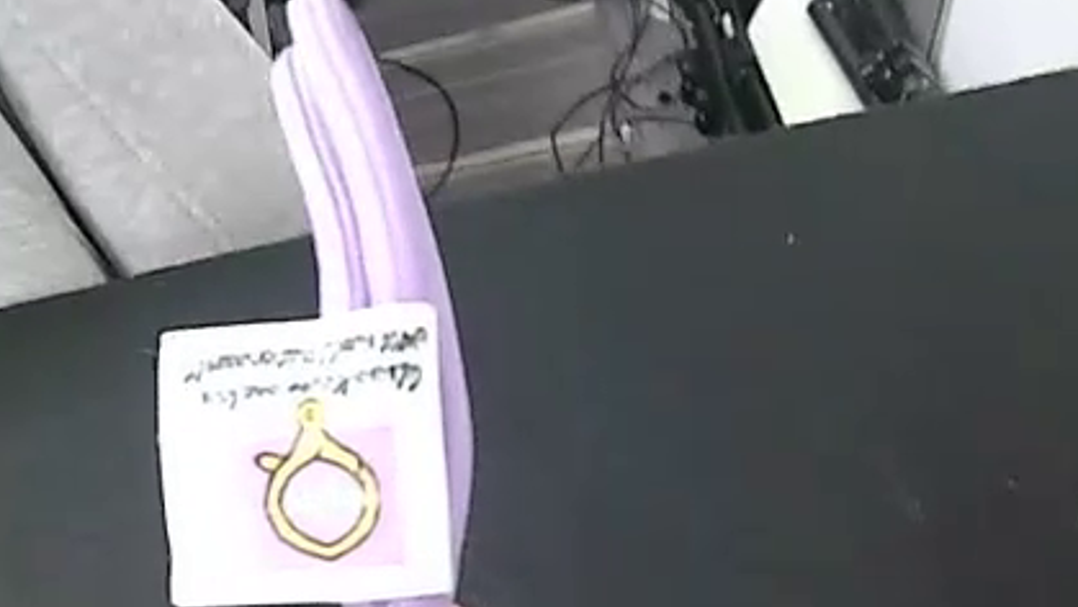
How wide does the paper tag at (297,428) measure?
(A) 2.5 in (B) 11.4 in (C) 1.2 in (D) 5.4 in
C
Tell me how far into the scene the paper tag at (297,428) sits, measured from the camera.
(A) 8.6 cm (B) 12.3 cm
B
